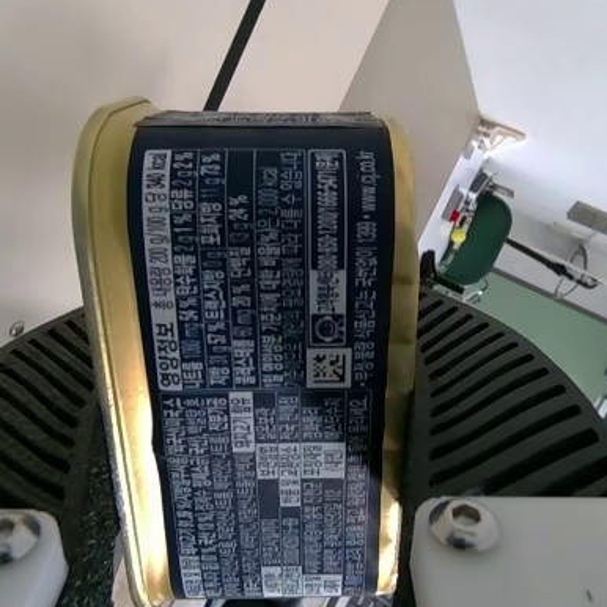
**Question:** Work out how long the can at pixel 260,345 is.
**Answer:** It measures roughly 84 mm.

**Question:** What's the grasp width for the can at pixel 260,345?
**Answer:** About 49 mm, judging by the image.

